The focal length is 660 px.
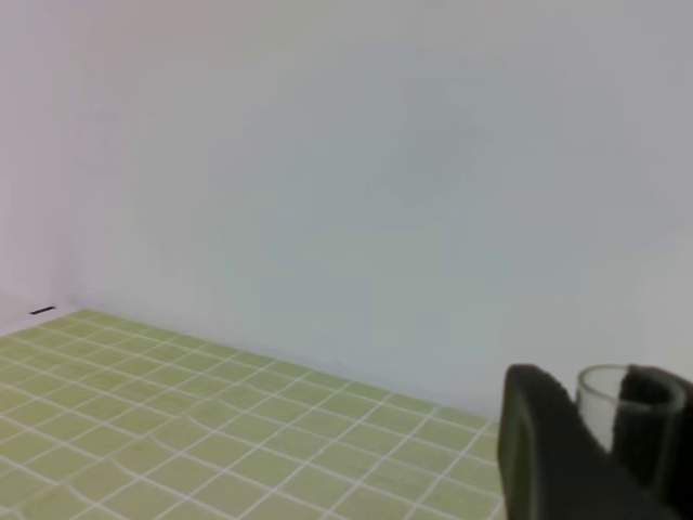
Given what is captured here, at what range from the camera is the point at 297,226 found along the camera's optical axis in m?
0.651

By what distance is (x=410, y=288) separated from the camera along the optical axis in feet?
1.956

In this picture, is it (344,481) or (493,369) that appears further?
(493,369)

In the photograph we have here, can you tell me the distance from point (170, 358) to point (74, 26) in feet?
1.301

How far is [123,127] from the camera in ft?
2.480

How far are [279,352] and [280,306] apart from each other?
5.4 centimetres

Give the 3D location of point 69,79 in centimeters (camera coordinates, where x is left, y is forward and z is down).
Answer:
(31.6, 78.9, -23.6)

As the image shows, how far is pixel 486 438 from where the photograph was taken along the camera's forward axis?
0.547 metres

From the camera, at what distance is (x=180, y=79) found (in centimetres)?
68.8

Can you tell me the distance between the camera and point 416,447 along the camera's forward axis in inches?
21.00

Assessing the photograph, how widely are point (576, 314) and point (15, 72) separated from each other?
0.740 metres

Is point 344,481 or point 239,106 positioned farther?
point 239,106

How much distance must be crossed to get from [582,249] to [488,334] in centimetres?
10.8

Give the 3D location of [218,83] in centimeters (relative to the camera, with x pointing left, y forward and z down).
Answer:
(11.7, 66.1, -19.4)

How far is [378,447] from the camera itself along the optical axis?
532 mm

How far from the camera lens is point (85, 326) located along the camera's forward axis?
81.5 centimetres

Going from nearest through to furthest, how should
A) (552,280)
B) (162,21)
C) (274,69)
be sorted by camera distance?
(552,280), (274,69), (162,21)
